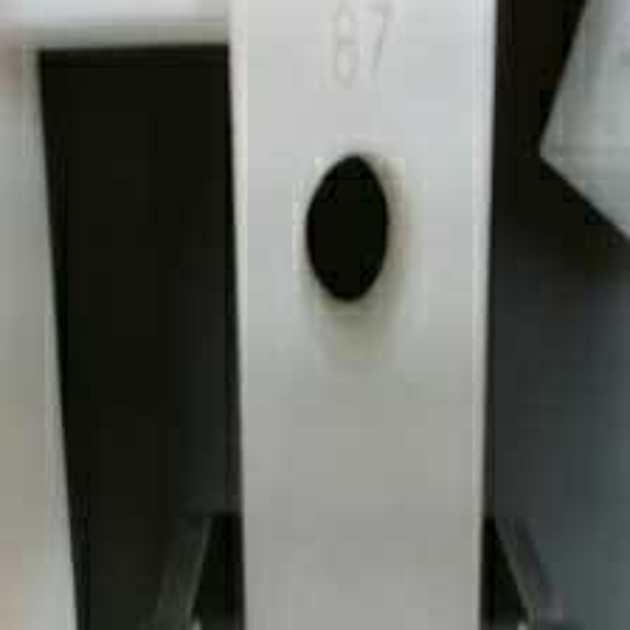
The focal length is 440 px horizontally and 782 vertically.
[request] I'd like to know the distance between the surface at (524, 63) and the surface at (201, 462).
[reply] roughly 79mm
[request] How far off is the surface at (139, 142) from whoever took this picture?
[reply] roughly 87mm
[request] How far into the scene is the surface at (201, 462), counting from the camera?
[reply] roughly 95mm
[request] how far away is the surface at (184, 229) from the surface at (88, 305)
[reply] roughly 22mm
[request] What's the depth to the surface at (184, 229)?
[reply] roughly 89mm
